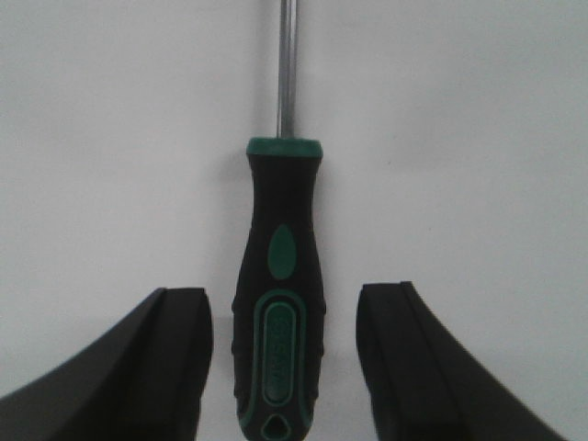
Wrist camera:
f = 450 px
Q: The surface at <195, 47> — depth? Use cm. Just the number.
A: 16.4
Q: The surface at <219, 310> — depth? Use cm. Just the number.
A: 17.3
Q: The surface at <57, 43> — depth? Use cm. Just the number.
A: 16.2
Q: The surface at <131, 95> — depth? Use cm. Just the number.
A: 16.5
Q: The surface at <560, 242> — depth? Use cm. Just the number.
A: 17.7
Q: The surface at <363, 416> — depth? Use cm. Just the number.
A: 18.0
